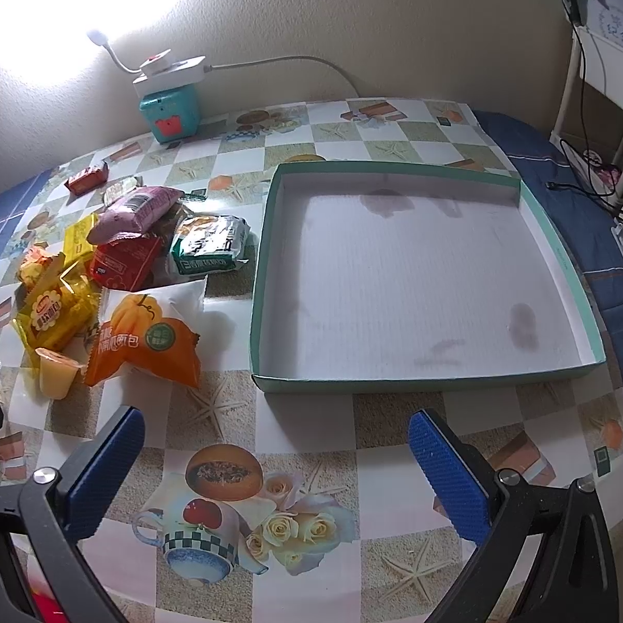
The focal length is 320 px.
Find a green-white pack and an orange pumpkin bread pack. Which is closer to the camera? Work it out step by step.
Green-white pack: at (211, 246), depth ≈ 26.0 cm
Orange pumpkin bread pack: at (144, 344), depth ≈ 20.1 cm
Depths: 20.1 < 26.0
Answer: orange pumpkin bread pack
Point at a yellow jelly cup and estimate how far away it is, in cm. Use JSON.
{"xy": [56, 372], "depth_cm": 21.2}
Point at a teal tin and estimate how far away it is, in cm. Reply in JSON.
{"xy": [170, 111], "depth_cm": 38.8}
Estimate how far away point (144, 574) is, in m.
0.149
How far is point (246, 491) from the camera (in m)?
0.180
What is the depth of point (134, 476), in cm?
19.2
